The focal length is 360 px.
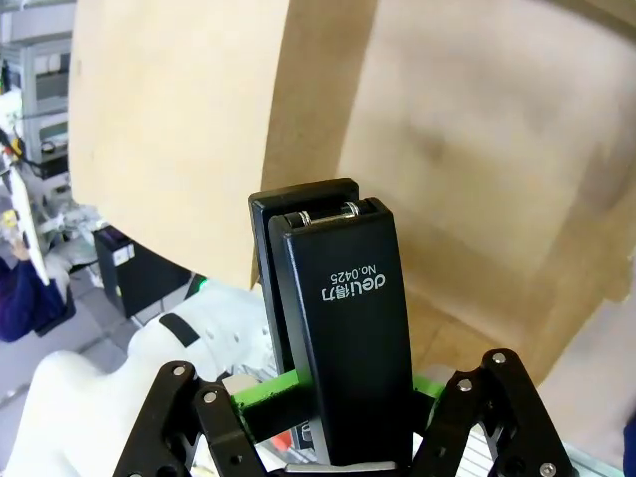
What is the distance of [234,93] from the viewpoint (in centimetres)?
18.0

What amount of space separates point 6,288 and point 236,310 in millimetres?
2115

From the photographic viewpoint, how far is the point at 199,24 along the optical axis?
16.9 centimetres

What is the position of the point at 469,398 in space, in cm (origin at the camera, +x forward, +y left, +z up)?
(9.2, -4.4, -4.6)

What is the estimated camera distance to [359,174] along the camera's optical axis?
0.855 feet

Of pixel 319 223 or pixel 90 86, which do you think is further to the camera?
pixel 90 86

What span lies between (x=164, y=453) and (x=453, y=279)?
221 mm

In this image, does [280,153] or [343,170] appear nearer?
[280,153]

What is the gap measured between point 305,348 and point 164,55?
18.8cm

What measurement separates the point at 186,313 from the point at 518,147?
0.398 meters

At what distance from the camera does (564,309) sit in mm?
186

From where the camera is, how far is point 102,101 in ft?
0.726

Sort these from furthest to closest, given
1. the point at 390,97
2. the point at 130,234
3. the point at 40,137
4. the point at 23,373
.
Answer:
the point at 23,373 → the point at 40,137 → the point at 130,234 → the point at 390,97

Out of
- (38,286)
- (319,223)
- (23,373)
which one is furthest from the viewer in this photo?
(23,373)

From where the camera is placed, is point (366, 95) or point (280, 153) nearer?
point (280, 153)

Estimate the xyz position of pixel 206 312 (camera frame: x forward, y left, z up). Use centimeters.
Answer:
(43.8, 14.0, -9.3)

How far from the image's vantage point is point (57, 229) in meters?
1.518

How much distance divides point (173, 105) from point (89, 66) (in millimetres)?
100

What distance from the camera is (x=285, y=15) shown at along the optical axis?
0.151 metres

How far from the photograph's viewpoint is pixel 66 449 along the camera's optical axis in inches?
10.45

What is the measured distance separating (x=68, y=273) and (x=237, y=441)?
2498 millimetres

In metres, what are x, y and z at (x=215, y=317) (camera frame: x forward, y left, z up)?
(0.439, 0.129, -0.099)

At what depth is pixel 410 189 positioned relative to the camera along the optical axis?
24.3 cm
